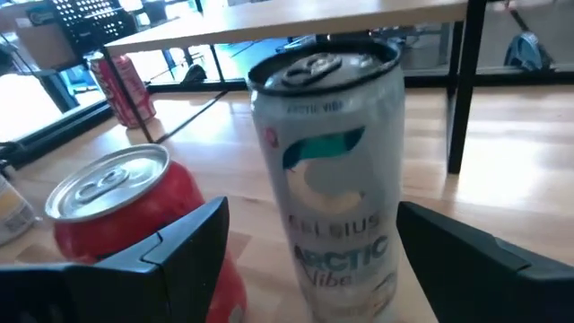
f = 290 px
> Were the slim white can at pixel <334, 180> and the red can at pixel <135, 215> swapped, would the camera then see the slim white can at pixel <334, 180> to the left or right of the red can at pixel <135, 215>?
A: left B: right
A
> If this photo were flipped top to bottom, which half would the red can at pixel <135, 215> appear in, left or right?
A: left B: right
A
